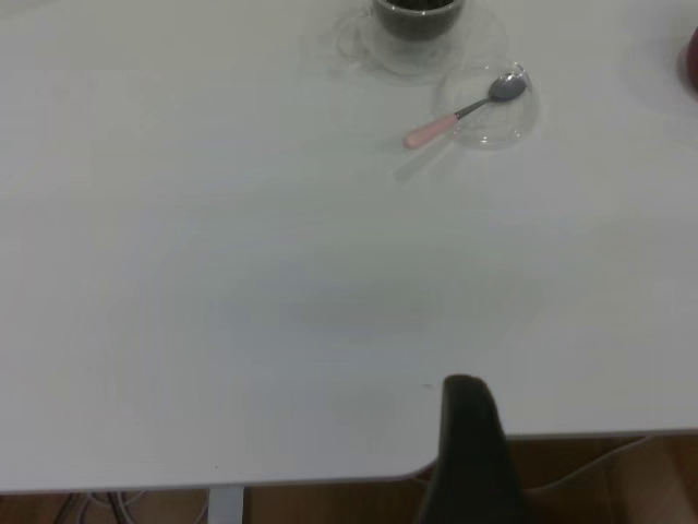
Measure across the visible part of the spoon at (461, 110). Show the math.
Actual span ≈ 12.1 cm
Edges: (404, 140), (524, 79)
Span in pixels = sqrt((524 - 404)^2 + (140 - 79)^2) = 135 px
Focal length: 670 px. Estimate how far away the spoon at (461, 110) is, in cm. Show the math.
Distance from the camera = focal length * actual span / span in pixels = 670 * 12.1 / 135 = 60.1 cm
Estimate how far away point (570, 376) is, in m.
0.47
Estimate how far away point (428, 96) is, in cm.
58.2
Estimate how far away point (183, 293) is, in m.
0.51
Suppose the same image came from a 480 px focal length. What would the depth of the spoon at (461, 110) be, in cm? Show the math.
Distance from the camera = focal length * actual span / span in pixels = 480 * 12.1 / 135 = 43.0 cm
